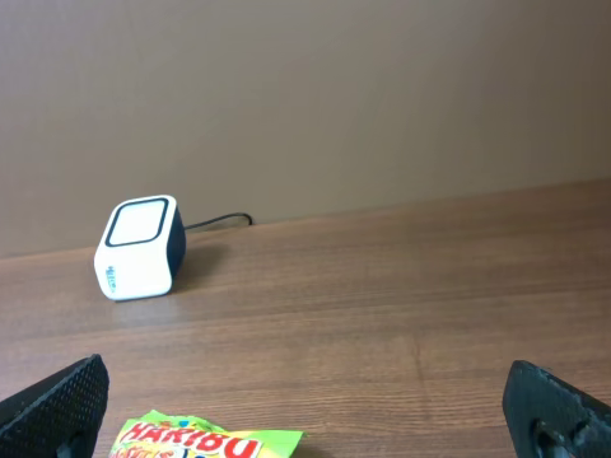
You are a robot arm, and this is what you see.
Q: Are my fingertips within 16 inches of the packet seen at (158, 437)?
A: yes
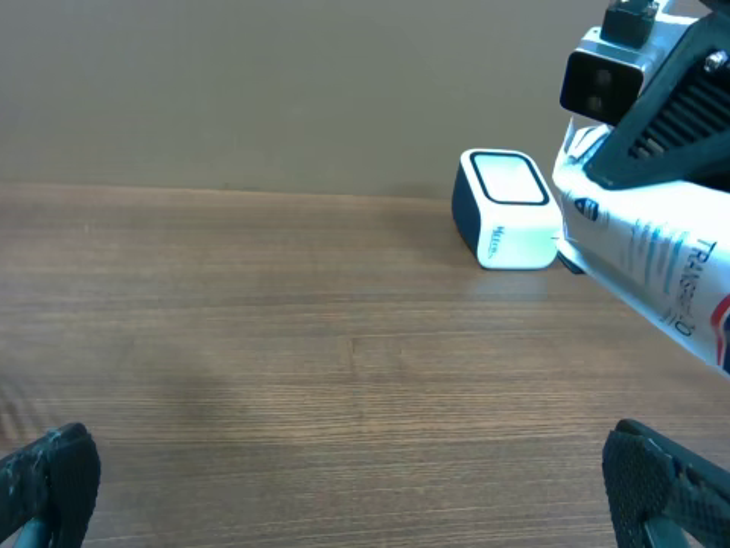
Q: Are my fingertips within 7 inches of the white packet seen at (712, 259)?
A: yes
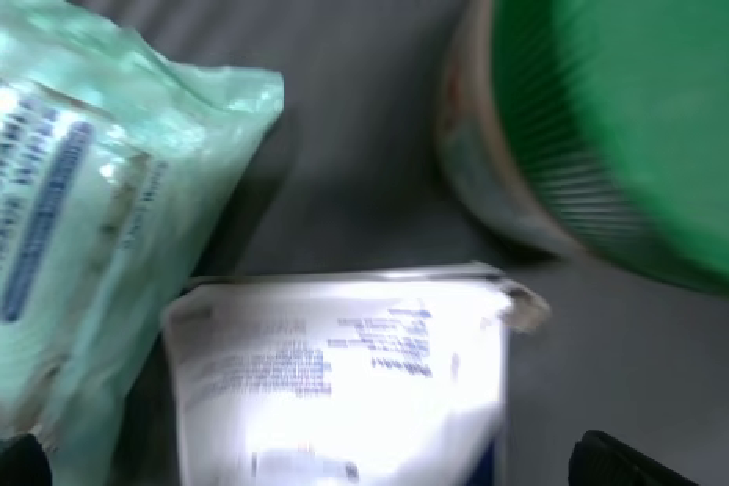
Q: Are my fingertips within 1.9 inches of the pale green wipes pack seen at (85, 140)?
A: no
